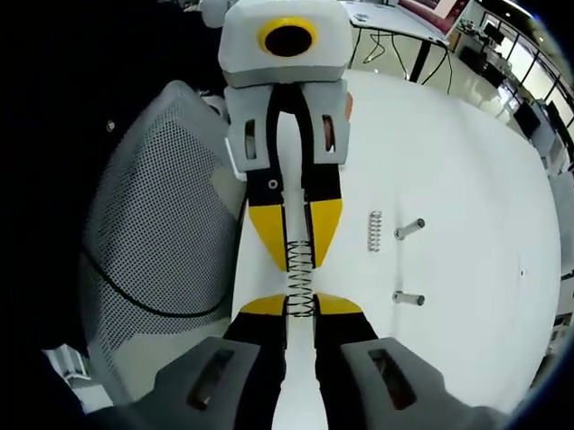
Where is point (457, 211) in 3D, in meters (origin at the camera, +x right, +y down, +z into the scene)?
(0.280, -0.005, 0.222)

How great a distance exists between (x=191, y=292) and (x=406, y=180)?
0.34 meters

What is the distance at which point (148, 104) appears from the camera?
0.14 meters

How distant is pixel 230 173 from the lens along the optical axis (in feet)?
0.86

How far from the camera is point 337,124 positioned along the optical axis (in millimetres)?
112

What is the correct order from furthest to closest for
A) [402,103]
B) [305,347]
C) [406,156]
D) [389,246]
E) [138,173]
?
[402,103]
[406,156]
[389,246]
[305,347]
[138,173]

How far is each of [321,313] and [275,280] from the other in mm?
149

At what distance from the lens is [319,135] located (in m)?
0.11

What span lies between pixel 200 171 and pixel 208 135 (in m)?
0.05

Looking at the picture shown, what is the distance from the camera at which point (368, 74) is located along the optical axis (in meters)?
0.35

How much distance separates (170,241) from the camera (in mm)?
185

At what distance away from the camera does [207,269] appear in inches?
9.00

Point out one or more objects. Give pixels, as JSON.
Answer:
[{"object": "spring", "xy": [301, 269]}]

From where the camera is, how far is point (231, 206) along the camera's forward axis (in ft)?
0.89

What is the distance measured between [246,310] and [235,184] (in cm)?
21.4

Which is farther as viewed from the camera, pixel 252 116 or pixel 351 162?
pixel 351 162

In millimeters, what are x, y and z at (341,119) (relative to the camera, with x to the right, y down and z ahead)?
(35, -62, 111)
